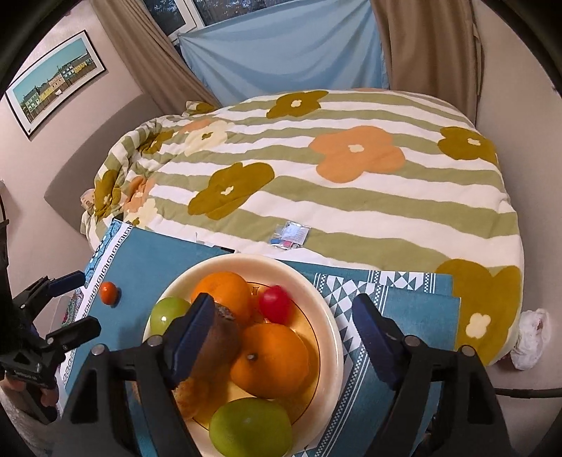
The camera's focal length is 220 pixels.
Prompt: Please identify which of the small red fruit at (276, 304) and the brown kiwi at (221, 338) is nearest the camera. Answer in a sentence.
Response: Of the small red fruit at (276, 304) and the brown kiwi at (221, 338), nearest the camera position is the brown kiwi.

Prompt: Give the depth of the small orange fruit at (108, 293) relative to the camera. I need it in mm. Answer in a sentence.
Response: Relative to the camera, the small orange fruit at (108, 293) sits at a depth of 255 mm.

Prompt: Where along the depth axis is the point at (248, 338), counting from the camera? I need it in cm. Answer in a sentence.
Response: Looking through the camera, the point at (248, 338) is about 14 cm away.

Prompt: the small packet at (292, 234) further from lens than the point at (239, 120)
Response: no

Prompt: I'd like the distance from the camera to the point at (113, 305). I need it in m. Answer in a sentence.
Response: From where the picture was taken, the point at (113, 305) is about 0.27 m away.

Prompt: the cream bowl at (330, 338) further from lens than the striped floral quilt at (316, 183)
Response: no

